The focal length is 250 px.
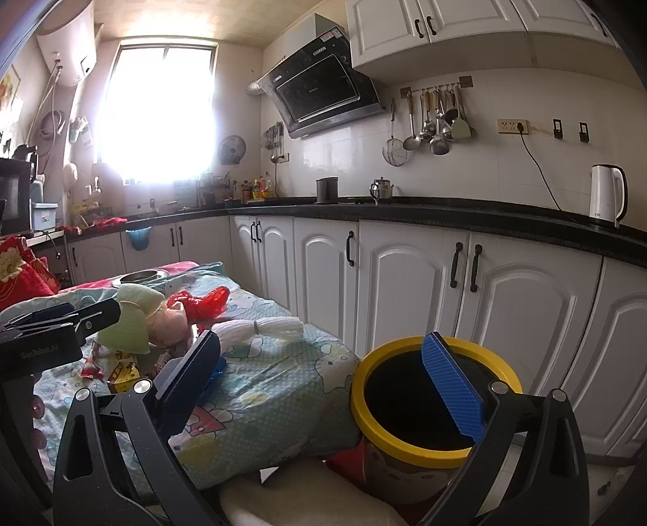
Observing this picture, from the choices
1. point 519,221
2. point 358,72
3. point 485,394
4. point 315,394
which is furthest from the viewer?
point 358,72

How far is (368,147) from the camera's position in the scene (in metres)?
1.386

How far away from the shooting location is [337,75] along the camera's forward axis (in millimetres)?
1155

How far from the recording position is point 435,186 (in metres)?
1.136

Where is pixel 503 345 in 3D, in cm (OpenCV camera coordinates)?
(49.8, 22.0, 52.0)

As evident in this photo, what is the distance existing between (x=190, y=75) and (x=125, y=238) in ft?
5.944

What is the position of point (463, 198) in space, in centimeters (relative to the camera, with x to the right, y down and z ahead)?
(68.6, -32.6, 103.3)

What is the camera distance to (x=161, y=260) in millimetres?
1441

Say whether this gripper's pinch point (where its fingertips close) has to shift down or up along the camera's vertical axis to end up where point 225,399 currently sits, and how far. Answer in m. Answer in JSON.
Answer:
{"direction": "down", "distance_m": 0.113}

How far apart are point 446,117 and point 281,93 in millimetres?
1236

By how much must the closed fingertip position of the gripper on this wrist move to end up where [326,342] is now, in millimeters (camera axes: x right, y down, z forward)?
(7, 81, 236)

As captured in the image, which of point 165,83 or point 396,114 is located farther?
point 165,83

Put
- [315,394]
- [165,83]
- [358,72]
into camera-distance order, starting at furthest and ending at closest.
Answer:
1. [165,83]
2. [358,72]
3. [315,394]

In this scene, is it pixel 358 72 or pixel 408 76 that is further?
pixel 358 72

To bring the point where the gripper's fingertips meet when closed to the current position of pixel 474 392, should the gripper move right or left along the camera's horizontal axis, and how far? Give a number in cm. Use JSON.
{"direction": "right", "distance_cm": 5.1}

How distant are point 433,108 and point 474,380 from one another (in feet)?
4.495

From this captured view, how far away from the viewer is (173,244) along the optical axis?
1.492 metres

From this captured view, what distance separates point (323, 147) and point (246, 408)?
1.773m

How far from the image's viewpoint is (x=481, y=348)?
364mm

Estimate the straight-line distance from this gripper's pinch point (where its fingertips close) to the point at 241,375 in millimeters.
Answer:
207

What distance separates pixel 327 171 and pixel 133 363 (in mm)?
1681

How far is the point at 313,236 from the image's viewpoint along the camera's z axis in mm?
1056

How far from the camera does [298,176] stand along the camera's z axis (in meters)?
1.944

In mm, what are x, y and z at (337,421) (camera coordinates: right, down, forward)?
(21, 213, 292)

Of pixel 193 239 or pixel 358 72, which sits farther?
pixel 193 239

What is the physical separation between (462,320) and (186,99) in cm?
271.6

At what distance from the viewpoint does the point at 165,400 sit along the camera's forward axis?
61 millimetres
